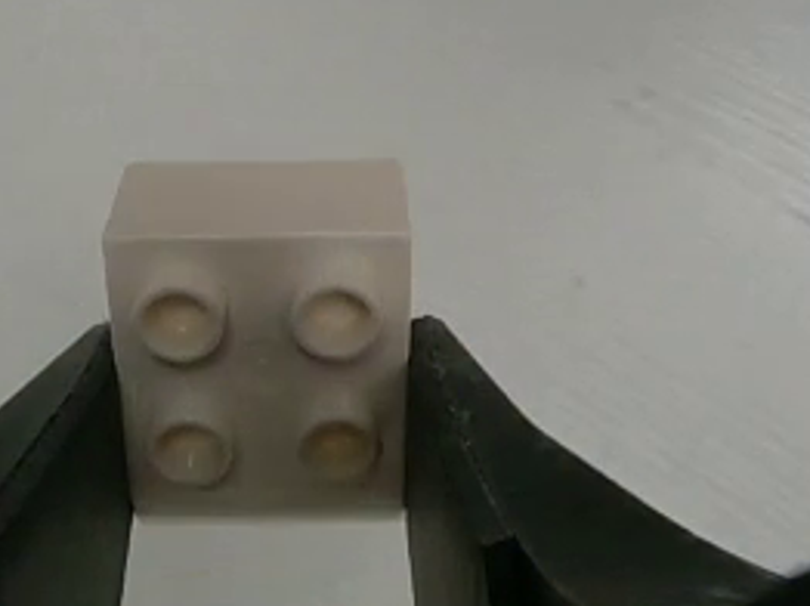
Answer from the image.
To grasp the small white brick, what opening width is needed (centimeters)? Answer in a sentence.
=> I'd put it at 3.0 cm.
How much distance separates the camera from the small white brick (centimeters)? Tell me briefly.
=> About 12.4 cm.
